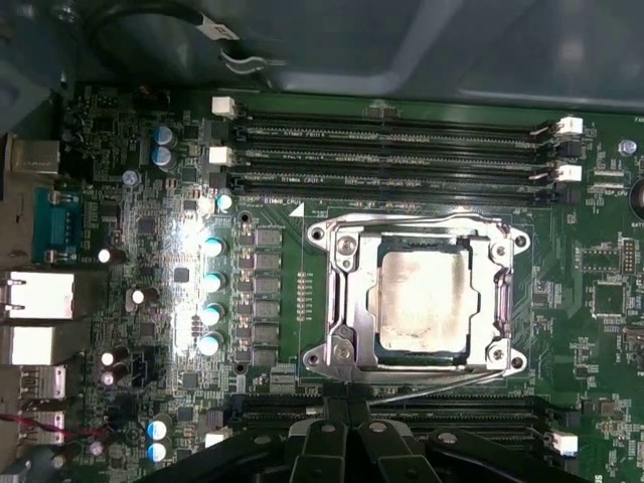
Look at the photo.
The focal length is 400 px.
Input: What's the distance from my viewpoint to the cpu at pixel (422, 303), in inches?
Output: 6.9 inches
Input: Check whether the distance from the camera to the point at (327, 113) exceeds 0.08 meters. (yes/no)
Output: yes
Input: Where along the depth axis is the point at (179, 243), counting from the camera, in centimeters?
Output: 17.6 centimeters
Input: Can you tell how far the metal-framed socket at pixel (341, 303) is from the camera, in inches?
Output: 6.9 inches
